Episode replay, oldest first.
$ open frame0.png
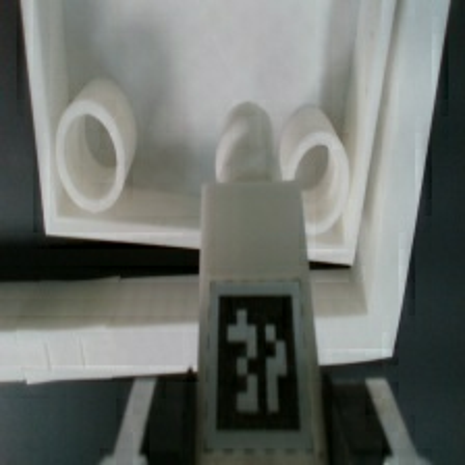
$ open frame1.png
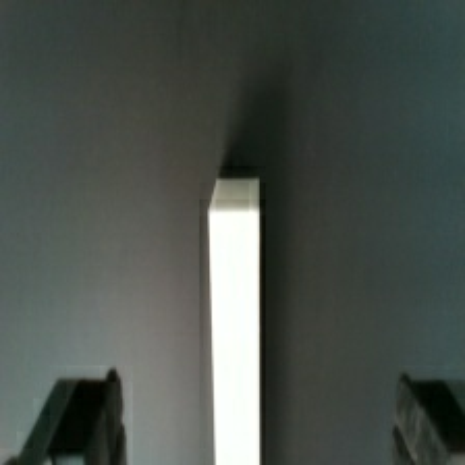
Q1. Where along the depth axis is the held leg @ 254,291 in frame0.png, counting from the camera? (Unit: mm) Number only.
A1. 89

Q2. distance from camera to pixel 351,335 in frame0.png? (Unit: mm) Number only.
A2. 198

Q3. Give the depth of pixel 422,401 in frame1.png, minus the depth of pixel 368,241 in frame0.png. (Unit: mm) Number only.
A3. -117

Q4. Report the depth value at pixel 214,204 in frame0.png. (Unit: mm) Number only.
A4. 98

